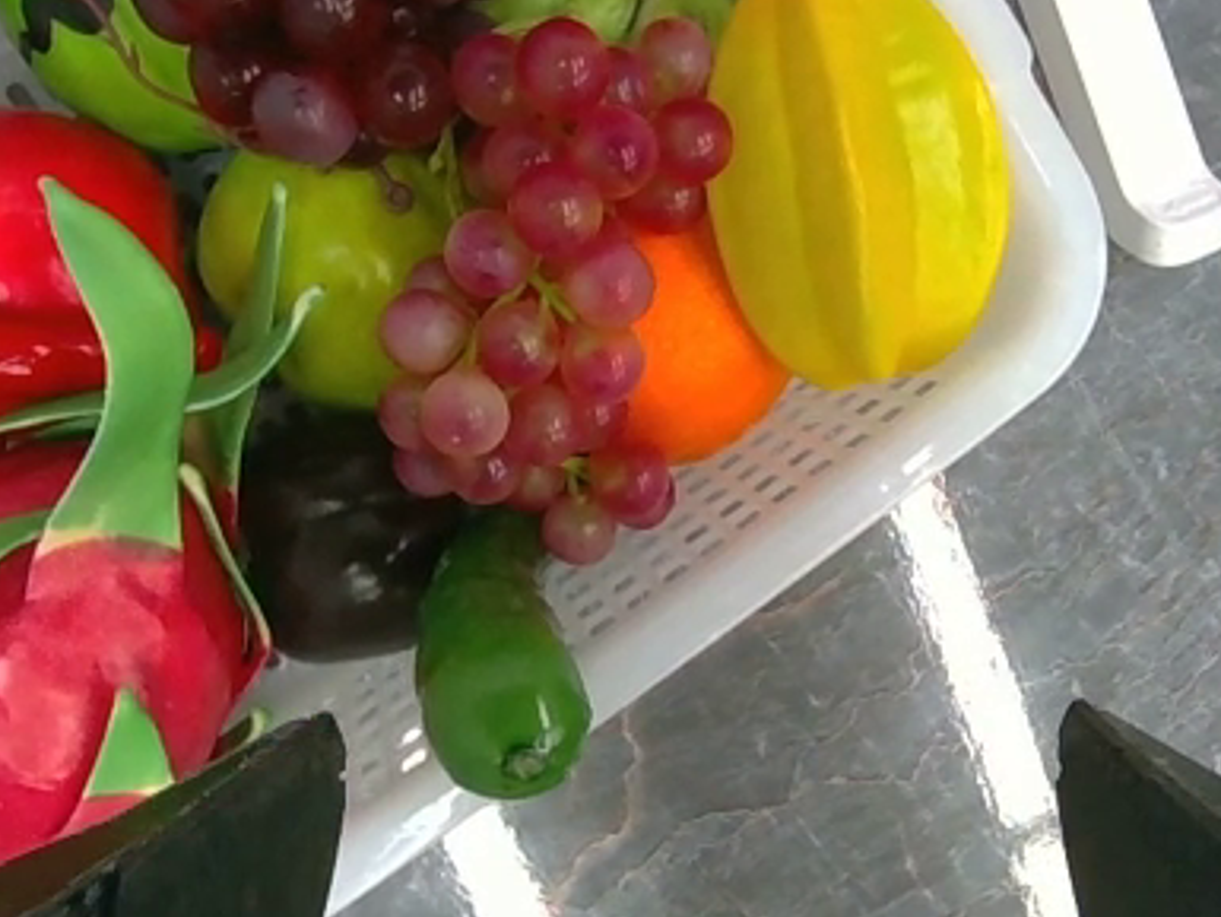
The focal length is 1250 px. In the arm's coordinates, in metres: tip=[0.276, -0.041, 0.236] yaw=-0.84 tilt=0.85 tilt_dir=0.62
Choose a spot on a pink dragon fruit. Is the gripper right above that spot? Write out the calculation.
Pink dragon fruit: at (39, 642)
Going straight down, the gripper lands at: (630, 650)
Error right in the picture ≈ -0.121 m
Error up in the picture ≈ 0.003 m
Picture right, in the arm's axes = (cos(yaw), sin(yaw)) = (cos(-0.84), sin(-0.84)) = (0.667, -0.745)
Picture up, in the arm's axes = (-sin(yaw), cos(yaw)) = (0.745, 0.667)
Move = error right · picture right + error up · picture up = -0.121 · (0.667, -0.745) + 0.003 · (0.745, 0.667) = (-0.078, 0.092) m
New position = tip + move = (0.276, -0.041) + (-0.078, 0.092) = (0.198, 0.051) m
Distance to move = √((-0.078)² + 0.092²) = 0.121 m
Lined up (within 0.02 m)? 0.121 ≥ 0.02, so no
